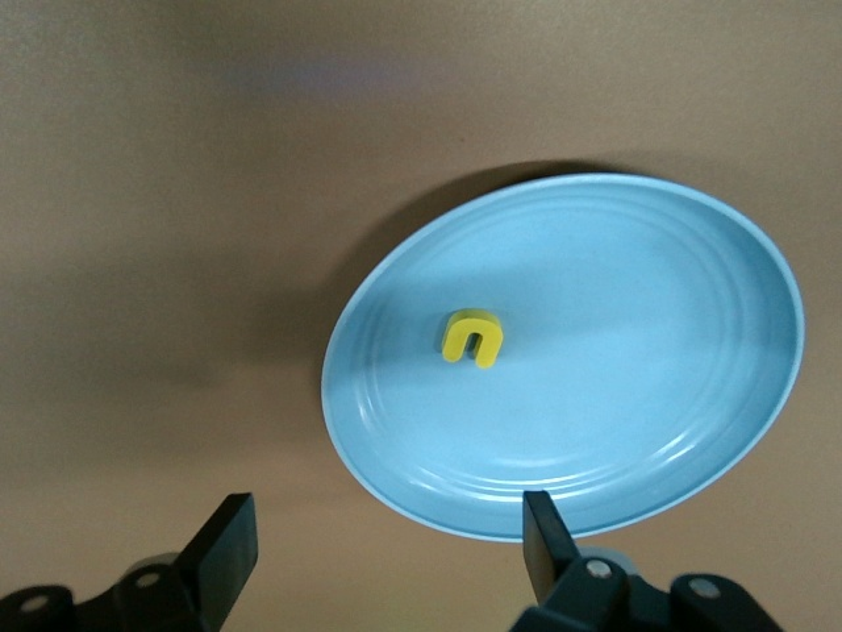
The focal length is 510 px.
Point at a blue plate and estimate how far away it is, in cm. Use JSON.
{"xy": [647, 308], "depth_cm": 21.5}
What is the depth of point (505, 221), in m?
0.191
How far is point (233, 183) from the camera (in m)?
0.185
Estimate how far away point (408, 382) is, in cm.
23.2
